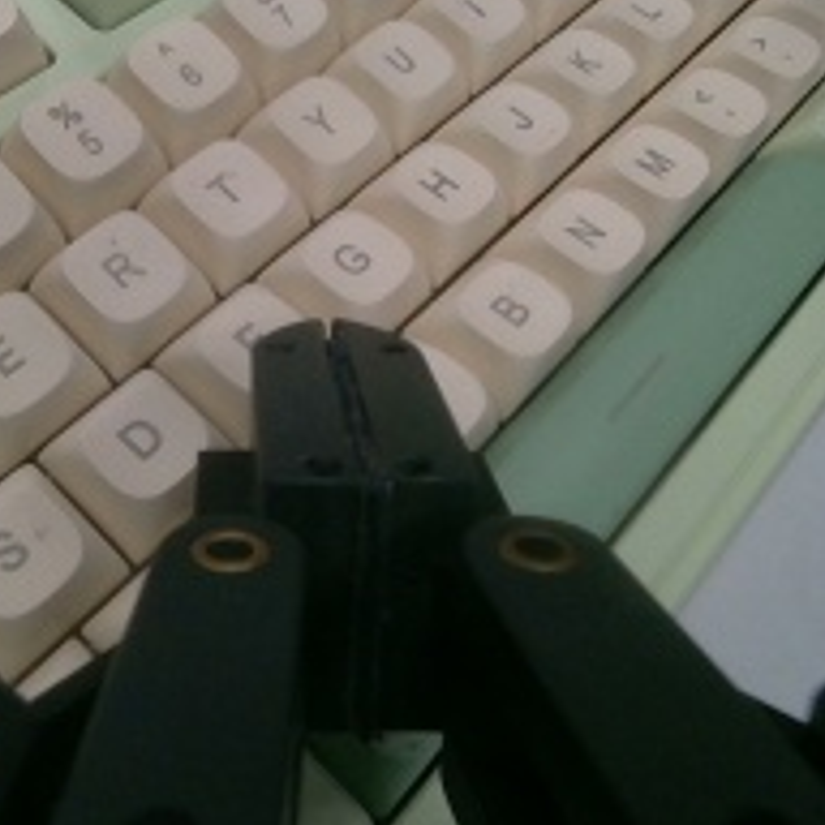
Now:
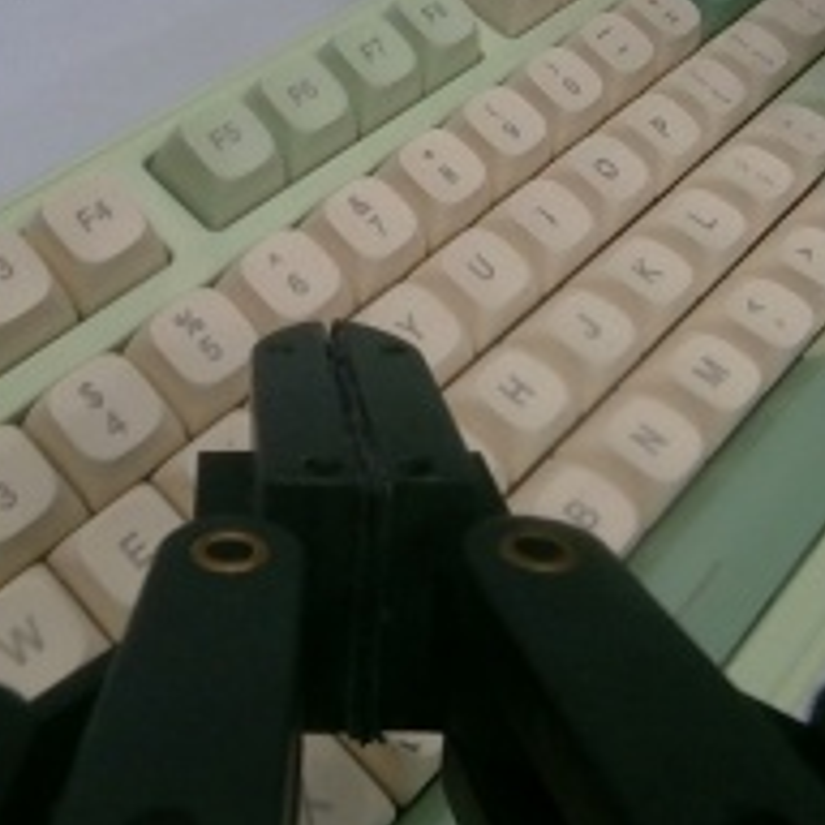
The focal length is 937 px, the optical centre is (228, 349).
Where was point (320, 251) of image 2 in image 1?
[215, 40]
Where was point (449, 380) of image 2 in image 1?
[368, 180]
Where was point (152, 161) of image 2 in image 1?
out of view
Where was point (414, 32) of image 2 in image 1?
out of view
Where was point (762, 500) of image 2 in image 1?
[712, 291]
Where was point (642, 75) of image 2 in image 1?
out of view
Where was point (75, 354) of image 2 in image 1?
out of view
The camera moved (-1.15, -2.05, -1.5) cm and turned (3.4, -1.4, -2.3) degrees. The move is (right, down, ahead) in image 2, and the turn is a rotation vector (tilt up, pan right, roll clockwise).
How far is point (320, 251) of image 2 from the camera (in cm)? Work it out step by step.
In image 1: (215, 40)
Lens distortion: small
With the camera's turn undone = (215, 40) rotated by (-3.4, 1.4, 2.3) degrees = (249, 101)
Shift in y = 101 - 251 = -150 px
Pixels from centre = 101 - 349 = -248 px
Depth = (focal length * move down - pixels from centre * move ahead) / shift = (937 * (-2.05) - (-248) * (-1.5)) / (-150) = (-1920.85 - 372) / (-150) = -2292.85 / (-150) = 15.3 cm
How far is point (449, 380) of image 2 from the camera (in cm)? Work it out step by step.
In image 1: (368, 180)
Lens distortion: small
With the camera's turn undone = (368, 180) rotated by (-3.4, 1.4, 2.3) degrees = (396, 242)
Shift in y = 242 - 380 = -138 px
Pixels from centre = 242 - 349 = -107 px
Depth = (focal length * move down - pixels from centre * move ahead) / shift = (937 * (-2.05) - (-107) * (-1.5)) / (-138) = (-1920.85 - 160.5) / (-138) = -2081.35 / (-138) = 15.1 cm
